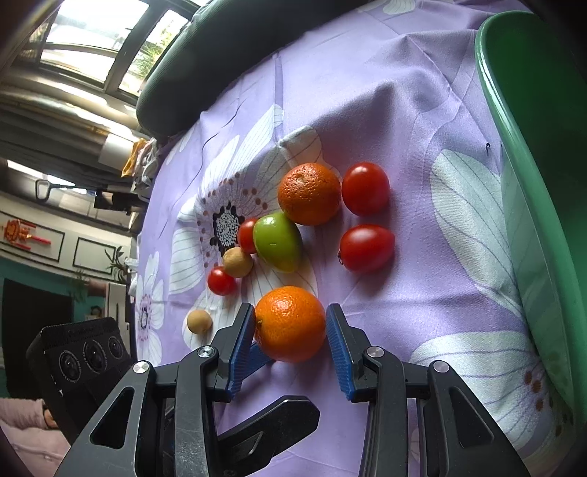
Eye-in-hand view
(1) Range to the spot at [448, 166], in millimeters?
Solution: Around 79 millimeters.
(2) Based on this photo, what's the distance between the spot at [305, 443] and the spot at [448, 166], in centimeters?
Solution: Looks like 18.0 centimeters.
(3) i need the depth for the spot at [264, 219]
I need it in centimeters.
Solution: 15.5 centimeters, roughly.
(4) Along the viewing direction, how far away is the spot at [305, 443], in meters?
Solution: Around 0.111 meters.
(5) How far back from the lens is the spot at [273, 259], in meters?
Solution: 0.153 meters.
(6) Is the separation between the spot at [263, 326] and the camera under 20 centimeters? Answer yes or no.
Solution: Yes
